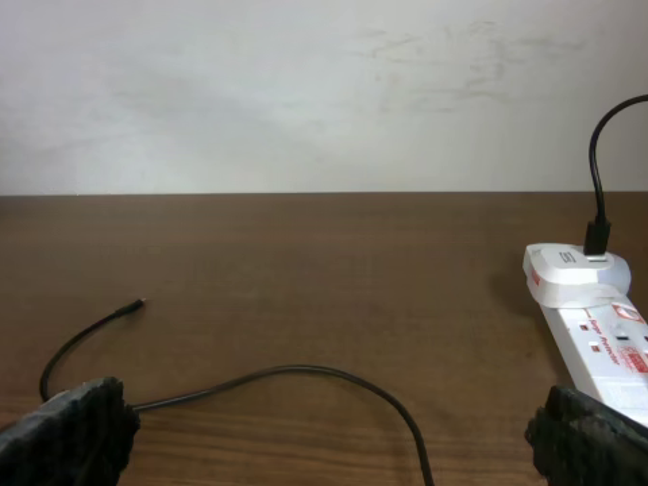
In this picture, how far from the camera is the plain white wall at (315, 95)?

I'd say 58 cm.

please estimate depth for pixel (130, 97)

60 cm or so.

How far away does pixel (357, 281) sit from the point where this was shot?

44 cm or so.

Depth estimate for pixel (590, 377), please.

It's 28 cm away.

how far is it pixel (239, 313) to the plain white wall at (315, 95)

About 32 cm apart.

